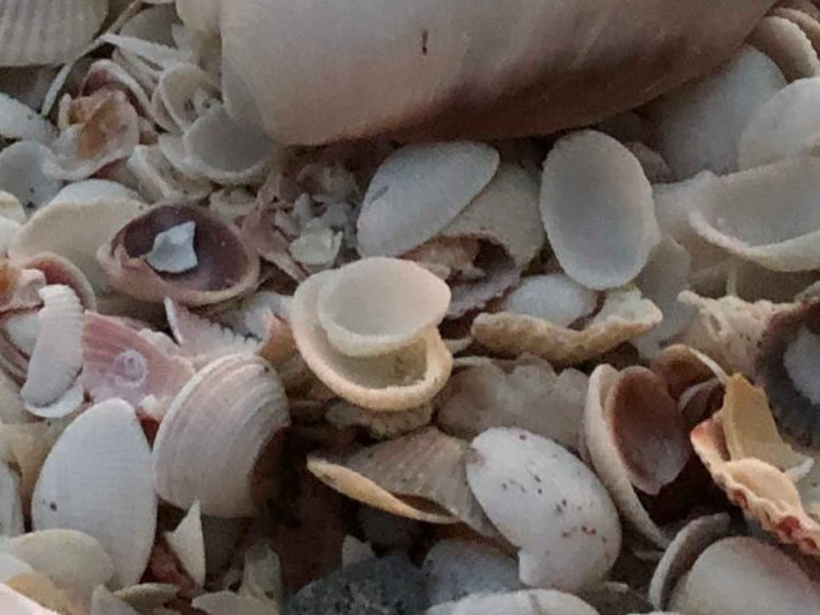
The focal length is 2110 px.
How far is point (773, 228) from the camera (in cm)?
23.4
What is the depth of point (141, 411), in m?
0.218
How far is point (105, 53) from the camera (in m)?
0.263
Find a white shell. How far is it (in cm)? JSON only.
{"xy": [102, 485], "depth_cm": 21.3}
